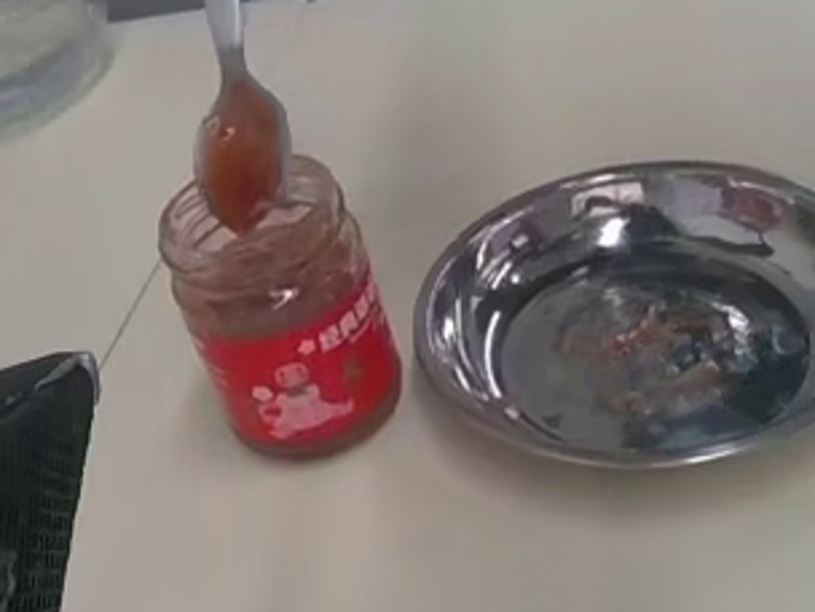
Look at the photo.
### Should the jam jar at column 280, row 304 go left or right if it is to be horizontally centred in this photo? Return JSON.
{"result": "right"}

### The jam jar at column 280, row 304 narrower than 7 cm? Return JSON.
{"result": true}

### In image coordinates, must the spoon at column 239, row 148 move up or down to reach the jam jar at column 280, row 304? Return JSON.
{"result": "down"}

